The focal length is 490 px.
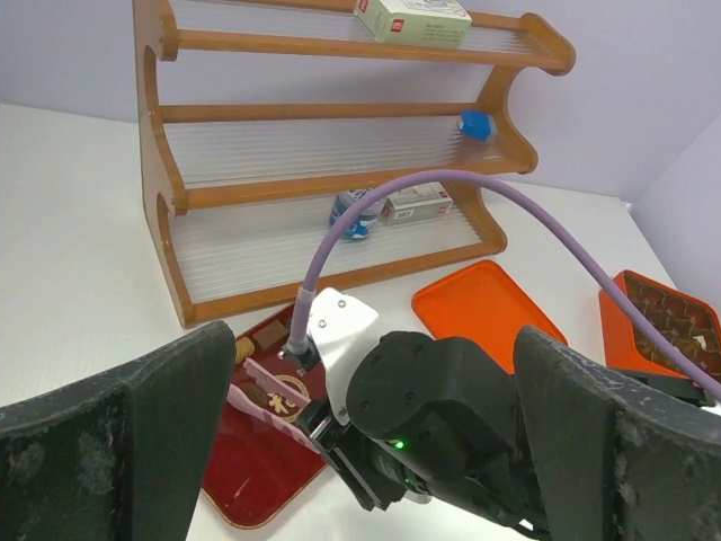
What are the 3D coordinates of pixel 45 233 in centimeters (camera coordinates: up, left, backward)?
(4.2, 36.0, -57.8)

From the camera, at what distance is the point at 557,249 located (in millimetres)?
835

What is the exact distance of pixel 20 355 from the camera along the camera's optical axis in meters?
0.49

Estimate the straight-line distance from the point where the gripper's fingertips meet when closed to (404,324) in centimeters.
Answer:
49.9

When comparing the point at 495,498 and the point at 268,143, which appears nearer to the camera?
the point at 495,498

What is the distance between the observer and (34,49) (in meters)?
0.63

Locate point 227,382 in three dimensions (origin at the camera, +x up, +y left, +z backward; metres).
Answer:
(-0.033, 0.039, -0.145)

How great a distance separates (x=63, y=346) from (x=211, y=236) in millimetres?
210

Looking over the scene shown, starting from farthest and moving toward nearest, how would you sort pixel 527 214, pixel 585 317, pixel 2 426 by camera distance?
pixel 527 214, pixel 585 317, pixel 2 426

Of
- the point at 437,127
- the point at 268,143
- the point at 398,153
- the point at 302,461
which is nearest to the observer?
the point at 302,461

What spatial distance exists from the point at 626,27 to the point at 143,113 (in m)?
0.69

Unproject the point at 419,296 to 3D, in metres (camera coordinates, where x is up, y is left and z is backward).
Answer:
(-0.037, -0.084, -0.676)

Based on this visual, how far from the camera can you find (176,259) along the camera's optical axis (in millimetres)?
559

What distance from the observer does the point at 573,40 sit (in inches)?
27.98

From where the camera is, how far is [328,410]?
1.089 ft

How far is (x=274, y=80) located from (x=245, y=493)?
53.2 cm

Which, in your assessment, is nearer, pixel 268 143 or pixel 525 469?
pixel 525 469

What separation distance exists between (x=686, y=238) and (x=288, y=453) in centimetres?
85.7

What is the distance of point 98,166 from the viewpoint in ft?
2.16

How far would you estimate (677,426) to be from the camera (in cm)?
6.8

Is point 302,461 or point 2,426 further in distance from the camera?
point 302,461

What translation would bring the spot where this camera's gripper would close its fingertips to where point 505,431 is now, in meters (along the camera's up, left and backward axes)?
(-0.058, -0.065, -0.076)

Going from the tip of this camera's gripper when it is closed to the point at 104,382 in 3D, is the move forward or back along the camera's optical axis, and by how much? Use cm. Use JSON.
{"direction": "back", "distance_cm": 5.2}

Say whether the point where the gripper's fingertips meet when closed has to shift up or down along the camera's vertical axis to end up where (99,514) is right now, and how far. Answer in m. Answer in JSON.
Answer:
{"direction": "down", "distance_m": 0.022}

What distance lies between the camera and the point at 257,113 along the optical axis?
570mm

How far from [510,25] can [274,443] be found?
58.8 centimetres

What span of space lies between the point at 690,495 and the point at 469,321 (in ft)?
2.06
